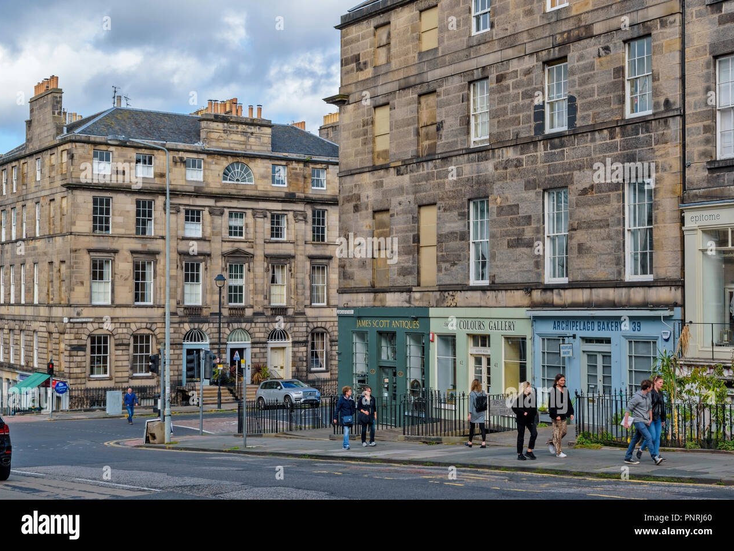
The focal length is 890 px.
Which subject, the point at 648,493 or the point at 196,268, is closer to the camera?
the point at 648,493

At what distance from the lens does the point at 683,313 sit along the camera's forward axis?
23659 millimetres

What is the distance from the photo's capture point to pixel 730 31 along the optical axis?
2263cm

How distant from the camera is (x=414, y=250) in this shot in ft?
106

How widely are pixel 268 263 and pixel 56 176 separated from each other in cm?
1468

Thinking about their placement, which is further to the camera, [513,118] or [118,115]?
[118,115]

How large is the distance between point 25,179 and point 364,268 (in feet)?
122

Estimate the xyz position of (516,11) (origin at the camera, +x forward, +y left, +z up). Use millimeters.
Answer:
(28642, -4806, 8475)

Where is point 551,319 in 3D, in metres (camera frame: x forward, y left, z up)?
(27.08, -5.61, -1.32)

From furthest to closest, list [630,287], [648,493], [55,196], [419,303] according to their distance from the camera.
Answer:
[55,196] → [419,303] → [630,287] → [648,493]

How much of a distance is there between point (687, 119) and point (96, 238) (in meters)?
40.4

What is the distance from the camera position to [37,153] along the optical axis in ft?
196

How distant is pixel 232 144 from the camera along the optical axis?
197 ft

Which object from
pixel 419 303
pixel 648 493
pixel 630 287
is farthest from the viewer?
pixel 419 303

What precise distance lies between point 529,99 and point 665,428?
11.9m

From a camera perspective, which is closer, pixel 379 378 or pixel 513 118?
pixel 513 118

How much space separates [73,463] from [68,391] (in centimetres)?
3286

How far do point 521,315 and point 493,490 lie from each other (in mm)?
13649

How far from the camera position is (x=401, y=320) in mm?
32688

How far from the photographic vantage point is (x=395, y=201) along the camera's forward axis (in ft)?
108

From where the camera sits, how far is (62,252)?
5568cm

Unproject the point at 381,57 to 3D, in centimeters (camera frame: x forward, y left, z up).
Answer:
(3409, -57, 831)

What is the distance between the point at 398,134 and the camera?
33.1m
